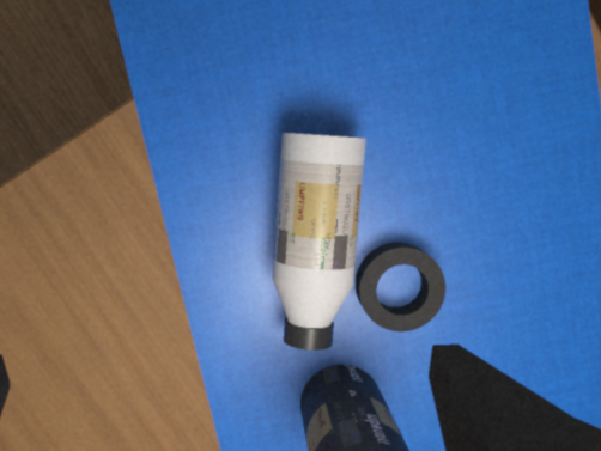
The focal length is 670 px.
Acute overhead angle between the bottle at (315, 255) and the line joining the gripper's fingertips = 85 deg
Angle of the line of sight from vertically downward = 10 deg
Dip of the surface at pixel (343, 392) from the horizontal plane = 90 deg
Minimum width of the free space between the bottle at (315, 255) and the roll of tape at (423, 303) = 0.6 cm
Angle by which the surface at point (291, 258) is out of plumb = 51 deg
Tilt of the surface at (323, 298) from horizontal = 28 deg
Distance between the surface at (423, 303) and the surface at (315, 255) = 8.5 cm
